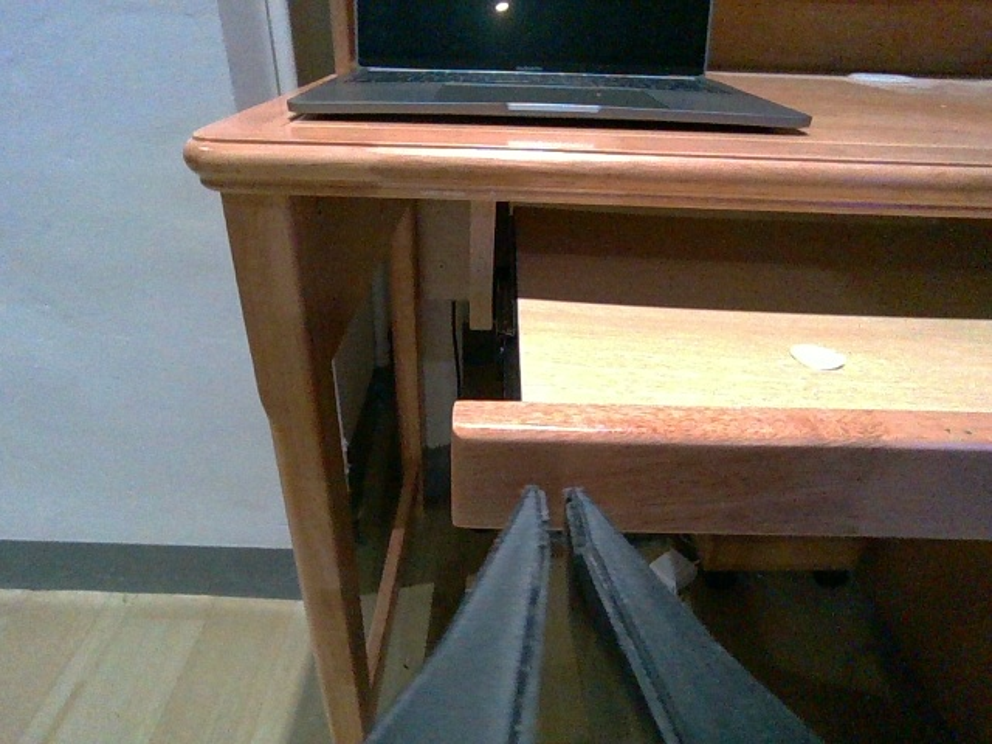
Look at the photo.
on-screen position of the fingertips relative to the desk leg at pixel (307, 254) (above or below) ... Below
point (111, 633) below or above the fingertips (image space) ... Below
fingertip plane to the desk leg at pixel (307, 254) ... 0.260m
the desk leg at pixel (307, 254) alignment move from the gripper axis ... Left by 0.114m, then down by 0.043m
